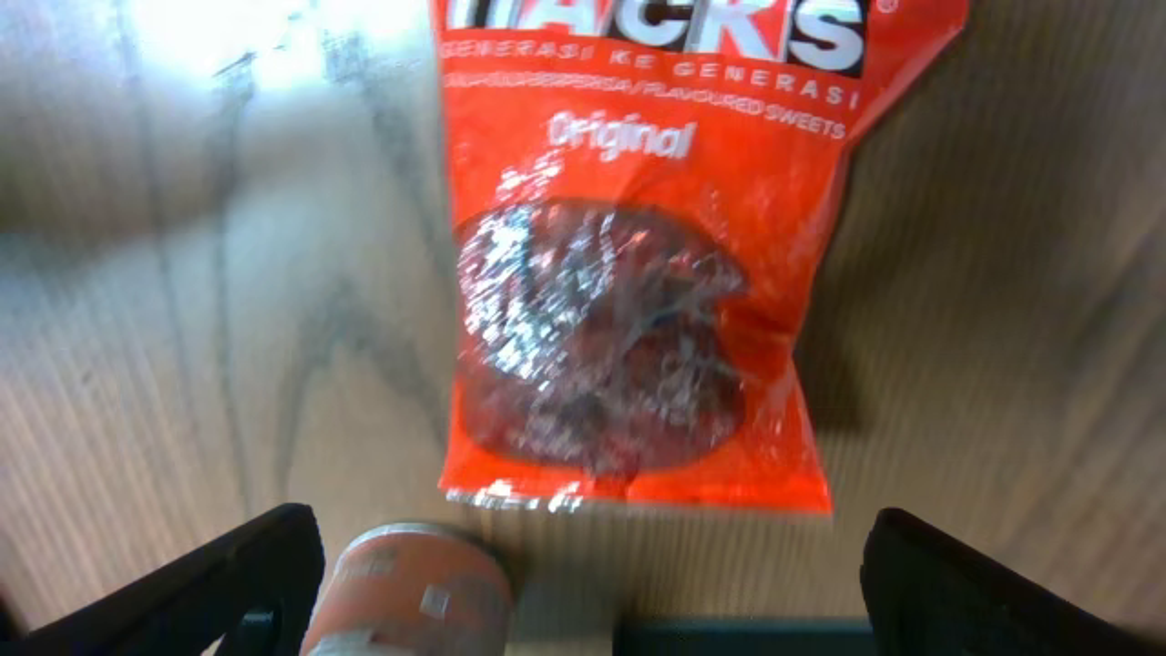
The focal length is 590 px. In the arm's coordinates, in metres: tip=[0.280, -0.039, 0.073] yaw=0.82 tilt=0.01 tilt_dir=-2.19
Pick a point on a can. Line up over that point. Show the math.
Can: pixel (419, 600)
Spot straight below the gripper: (585, 370)
Gap right in the image ≈ -0.052 m
Gap up in the image ≈ -0.088 m
Image right, in the arm's axes = (cos(yaw), sin(yaw)) = (cos(0.82), sin(0.82)) = (0.682, 0.731)
Image up, in the arm's axes = (-sin(yaw), cos(yaw)) = (-0.731, 0.682)
Move = gap right × image right + gap up × image up = -0.052 × (0.682, 0.731) + (-0.088) × (-0.731, 0.682) = (0.029, -0.098) m
Goal = tip + move = (0.280, -0.039) + (0.029, -0.098) = (0.309, -0.137) m
Length of the move = √(0.029² + (-0.098)²) = 0.102 m
Lined up before moving (within 0.02 m)? 0.102 ≥ 0.02, so no
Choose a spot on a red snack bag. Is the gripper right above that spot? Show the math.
Red snack bag: pixel (658, 121)
Spot straight below the gripper: (585, 370)
Gap right in the image ≈ 0.014 m
Gap up in the image ≈ 0.058 m
Image right, in the arm's axes = (cos(yaw), sin(yaw)) = (cos(0.82), sin(0.82)) = (0.682, 0.731)
Image up, in the arm's axes = (-sin(yaw), cos(yaw)) = (-0.731, 0.682)
Move = gap right × image right + gap up × image up = 0.014 × (0.682, 0.731) + 0.058 × (-0.731, 0.682) = (-0.033, 0.050) m
Goal = tip + move = (0.280, -0.039) + (-0.033, 0.050) = (0.247, 0.011) m
Length of the move = √((-0.033)² + 0.050²) = 0.060 m
Lined up (within 0.02 m)? 0.060 ≥ 0.02, so no
